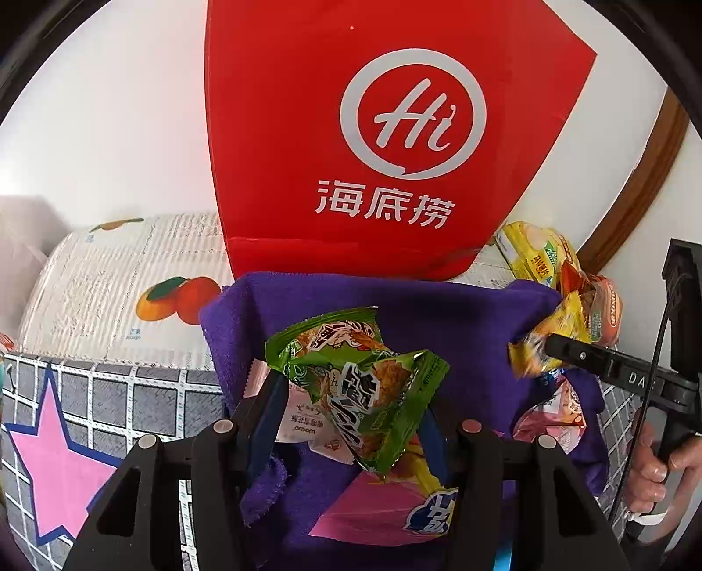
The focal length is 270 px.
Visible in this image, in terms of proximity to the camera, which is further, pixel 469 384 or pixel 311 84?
pixel 469 384

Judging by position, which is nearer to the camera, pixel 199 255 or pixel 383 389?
pixel 383 389

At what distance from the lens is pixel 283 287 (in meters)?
0.184

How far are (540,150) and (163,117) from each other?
1.039 ft

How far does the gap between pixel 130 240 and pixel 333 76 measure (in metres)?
0.265

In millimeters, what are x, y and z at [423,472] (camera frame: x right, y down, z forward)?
(37, 80, 107)

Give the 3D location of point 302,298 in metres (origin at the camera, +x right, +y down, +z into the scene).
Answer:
(-0.030, -0.004, 0.187)

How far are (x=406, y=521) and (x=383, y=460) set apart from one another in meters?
0.041

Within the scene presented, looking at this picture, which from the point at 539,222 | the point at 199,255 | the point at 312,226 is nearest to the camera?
the point at 312,226

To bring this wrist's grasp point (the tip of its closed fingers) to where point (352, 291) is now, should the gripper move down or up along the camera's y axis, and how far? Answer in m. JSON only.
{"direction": "up", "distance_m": 0.044}

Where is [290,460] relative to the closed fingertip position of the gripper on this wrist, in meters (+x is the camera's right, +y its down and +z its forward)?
(-0.034, 0.062, 0.014)

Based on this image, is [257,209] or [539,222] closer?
[257,209]

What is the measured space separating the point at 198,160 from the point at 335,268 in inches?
7.20

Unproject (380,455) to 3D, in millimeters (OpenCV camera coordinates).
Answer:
(14, 60, 94)

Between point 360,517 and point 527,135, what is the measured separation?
0.236 meters

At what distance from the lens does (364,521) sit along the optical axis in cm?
9.5

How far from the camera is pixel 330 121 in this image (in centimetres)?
11.7

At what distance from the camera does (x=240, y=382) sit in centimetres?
14.6

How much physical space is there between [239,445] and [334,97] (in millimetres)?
150

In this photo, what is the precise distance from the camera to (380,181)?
0.153 m

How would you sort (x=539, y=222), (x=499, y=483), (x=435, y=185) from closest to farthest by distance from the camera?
(x=499, y=483), (x=435, y=185), (x=539, y=222)

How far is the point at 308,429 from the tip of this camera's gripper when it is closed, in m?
0.046

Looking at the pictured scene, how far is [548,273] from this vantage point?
257mm

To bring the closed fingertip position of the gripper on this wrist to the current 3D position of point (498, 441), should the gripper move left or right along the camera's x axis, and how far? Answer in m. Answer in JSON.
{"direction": "right", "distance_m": 0.045}

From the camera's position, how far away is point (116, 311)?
0.175 metres

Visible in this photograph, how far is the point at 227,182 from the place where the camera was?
0.141 metres

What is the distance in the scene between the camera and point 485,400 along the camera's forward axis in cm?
19.5
